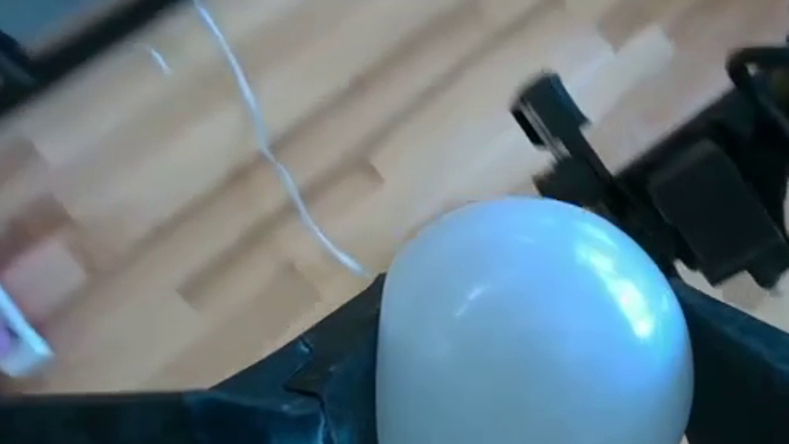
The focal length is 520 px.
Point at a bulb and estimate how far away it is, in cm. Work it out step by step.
Location: (536, 371)
Endpoints: (379, 345), (687, 345)
Size in the image = 687 − 379 = 308 px
True size ≈ 4.9 cm
Distance = focal length × true size ÷ size in the image = 520 × 4.9 ÷ 308 = 8.3 cm
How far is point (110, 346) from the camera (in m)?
0.389
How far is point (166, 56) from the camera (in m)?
0.431
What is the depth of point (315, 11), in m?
0.458
